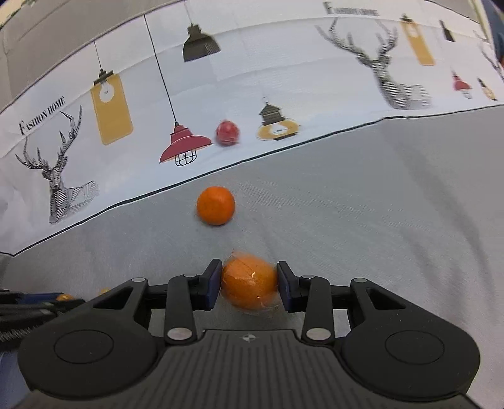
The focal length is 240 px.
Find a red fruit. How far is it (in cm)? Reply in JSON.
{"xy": [228, 132], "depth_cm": 29.8}
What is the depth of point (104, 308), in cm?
6.9
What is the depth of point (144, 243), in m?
0.240
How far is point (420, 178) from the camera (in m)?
0.218
